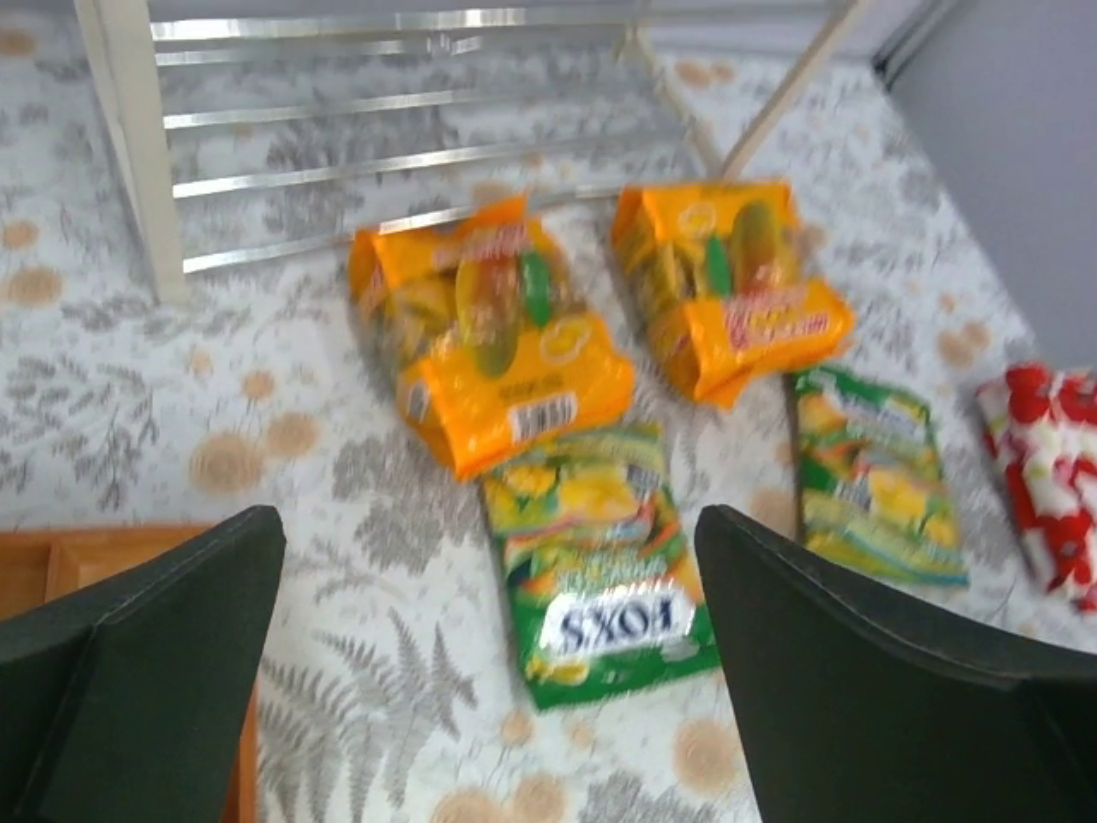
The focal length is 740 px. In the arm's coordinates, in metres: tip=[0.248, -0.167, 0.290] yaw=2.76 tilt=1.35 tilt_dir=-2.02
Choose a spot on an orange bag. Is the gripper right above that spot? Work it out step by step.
Orange bag: pixel (508, 367)
Where the gripper would land: (345, 683)
Error right in the picture ≈ 0.071 m
Error up in the picture ≈ 0.171 m
Picture right, in the arm's axes = (cos(yaw), sin(yaw)) = (cos(2.76), sin(2.76)) = (-0.928, 0.372)
Picture up, in the arm's axes = (-sin(yaw), cos(yaw)) = (-0.372, -0.928)
Move = error right · picture right + error up · picture up = 0.071 · (-0.928, 0.372) + 0.171 · (-0.372, -0.928) = (-0.130, -0.132) m
Target = tip + move = (0.248, -0.167) + (-0.130, -0.132) = (0.118, -0.299) m
Distance to move = √((-0.130)² + (-0.132)²) = 0.185 m
Lined up (within 0.02 m)? 0.185 ≥ 0.02, so no
